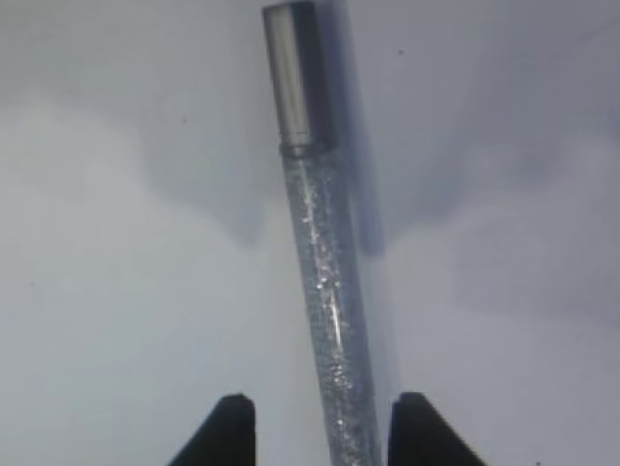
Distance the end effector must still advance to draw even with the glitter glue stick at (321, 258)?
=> 0.052 m in the pointing direction.
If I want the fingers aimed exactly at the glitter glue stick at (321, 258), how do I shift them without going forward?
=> Shift it 0.001 m to the right and 0.015 m up.
